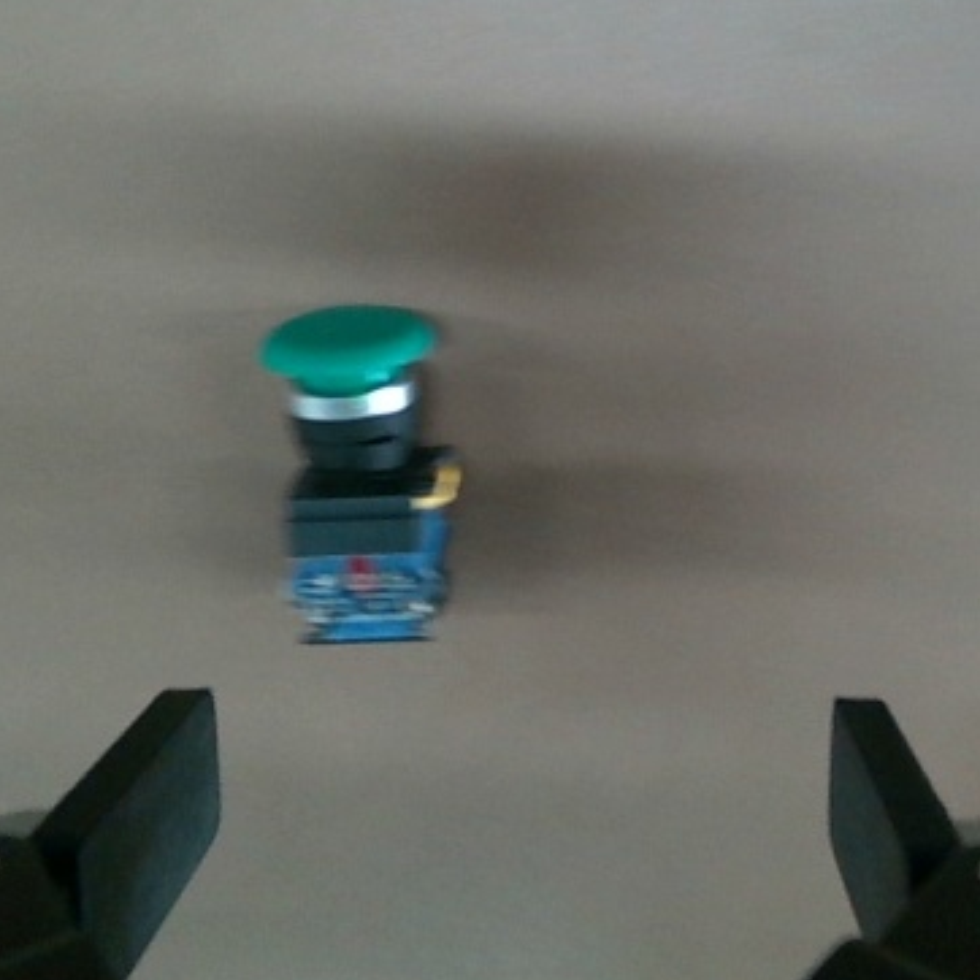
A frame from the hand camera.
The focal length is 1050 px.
What's the image-vertical offset of the green-capped button from the gripper's line in the wrist camera? (Unit: cm) A rough figure will do. Digits only. Positive means up.
Answer: +5
Approach-axis distance from fingertips to the green-capped button, please. (Unit: cm) A rough figure will do. Digits only.
Answer: 8
Should the TCP slide left or right to align with the green-capped button?
Answer: left
